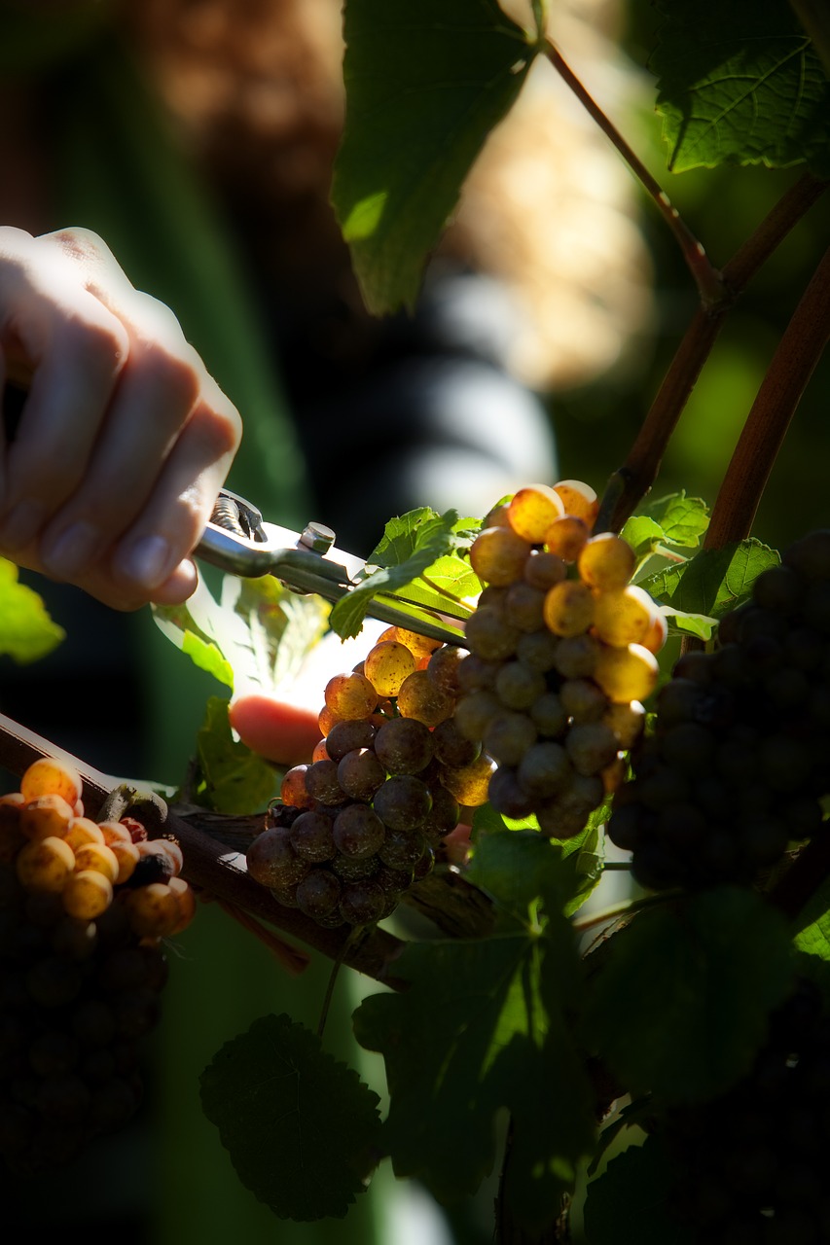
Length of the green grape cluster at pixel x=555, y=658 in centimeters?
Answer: 9.3cm
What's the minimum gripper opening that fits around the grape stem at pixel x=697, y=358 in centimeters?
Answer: 0.9cm
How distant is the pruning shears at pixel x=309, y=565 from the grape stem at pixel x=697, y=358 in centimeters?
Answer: 13.5cm
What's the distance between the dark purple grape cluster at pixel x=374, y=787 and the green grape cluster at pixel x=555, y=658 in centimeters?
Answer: 7.9cm
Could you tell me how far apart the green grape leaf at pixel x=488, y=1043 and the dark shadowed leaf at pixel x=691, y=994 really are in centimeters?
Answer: 6.2cm
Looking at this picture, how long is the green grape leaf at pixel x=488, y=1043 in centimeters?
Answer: 9.8cm
